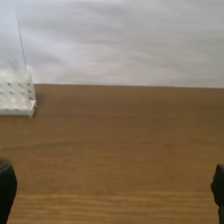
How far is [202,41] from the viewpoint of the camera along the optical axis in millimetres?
579

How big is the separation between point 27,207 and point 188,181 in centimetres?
25.1

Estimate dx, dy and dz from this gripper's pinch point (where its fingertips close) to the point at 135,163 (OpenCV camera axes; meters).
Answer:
(0.040, 0.063, 0.265)

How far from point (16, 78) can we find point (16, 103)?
0.056 meters

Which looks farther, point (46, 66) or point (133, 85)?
point (133, 85)

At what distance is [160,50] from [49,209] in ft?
1.615

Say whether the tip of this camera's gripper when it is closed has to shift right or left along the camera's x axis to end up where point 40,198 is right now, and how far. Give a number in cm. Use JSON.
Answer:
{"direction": "left", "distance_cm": 10.6}

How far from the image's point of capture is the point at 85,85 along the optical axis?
0.621 meters

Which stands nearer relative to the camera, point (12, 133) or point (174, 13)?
point (12, 133)

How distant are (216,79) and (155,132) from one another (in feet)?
1.146

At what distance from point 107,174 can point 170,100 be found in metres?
0.317

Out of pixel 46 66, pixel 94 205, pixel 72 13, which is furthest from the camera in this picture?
pixel 46 66

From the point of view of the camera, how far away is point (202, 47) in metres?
0.588

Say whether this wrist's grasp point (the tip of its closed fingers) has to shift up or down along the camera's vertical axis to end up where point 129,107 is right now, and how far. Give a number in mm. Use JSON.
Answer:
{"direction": "up", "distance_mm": 40}

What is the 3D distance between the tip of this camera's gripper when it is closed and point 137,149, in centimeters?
30.5

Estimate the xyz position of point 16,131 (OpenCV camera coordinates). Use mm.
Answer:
(-197, 39, 422)

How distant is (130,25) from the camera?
542 mm

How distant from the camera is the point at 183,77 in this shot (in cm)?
63.5

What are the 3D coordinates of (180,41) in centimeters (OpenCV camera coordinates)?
(19.4, -19.9, 57.4)

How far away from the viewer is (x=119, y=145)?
40.2 centimetres

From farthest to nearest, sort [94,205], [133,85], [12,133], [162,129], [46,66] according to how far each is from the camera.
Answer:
[133,85] > [46,66] > [162,129] > [12,133] > [94,205]

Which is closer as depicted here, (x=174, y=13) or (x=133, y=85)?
(x=174, y=13)

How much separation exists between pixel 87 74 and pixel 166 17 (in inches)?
10.48

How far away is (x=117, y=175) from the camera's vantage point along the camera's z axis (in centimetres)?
33.7

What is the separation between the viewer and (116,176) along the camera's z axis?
33.6cm

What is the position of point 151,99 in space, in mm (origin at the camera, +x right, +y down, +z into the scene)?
(111, -36, 571)

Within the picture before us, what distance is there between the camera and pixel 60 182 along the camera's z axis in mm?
321
